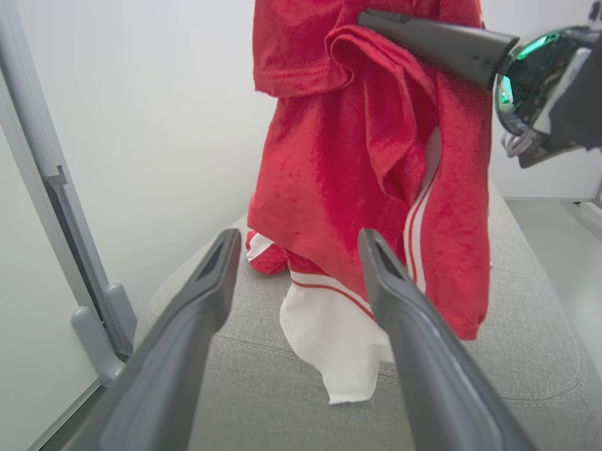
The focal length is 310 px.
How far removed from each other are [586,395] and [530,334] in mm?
63

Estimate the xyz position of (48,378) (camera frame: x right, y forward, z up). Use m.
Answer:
(-0.451, 0.546, -0.275)

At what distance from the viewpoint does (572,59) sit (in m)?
0.11

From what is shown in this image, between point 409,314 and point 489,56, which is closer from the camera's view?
point 409,314

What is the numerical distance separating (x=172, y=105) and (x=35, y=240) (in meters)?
0.43

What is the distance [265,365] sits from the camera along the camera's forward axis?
0.33 meters

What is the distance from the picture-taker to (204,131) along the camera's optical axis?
0.89 meters

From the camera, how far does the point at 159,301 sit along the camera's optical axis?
0.43 meters

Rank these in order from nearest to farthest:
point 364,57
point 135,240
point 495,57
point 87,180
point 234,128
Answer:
1. point 495,57
2. point 364,57
3. point 87,180
4. point 135,240
5. point 234,128

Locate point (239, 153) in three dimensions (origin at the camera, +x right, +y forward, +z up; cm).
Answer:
(-21.5, 107.7, 25.5)

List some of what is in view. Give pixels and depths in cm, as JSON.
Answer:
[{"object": "hanging jersey", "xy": [347, 156], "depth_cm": 20.0}]

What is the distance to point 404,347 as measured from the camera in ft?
0.22

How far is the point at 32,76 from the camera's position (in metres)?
0.48

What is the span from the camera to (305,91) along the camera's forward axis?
186 mm

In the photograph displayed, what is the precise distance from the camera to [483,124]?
15.1 cm

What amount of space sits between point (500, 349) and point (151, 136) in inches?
30.11

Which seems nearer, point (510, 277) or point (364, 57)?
point (364, 57)

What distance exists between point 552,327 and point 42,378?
0.77 m
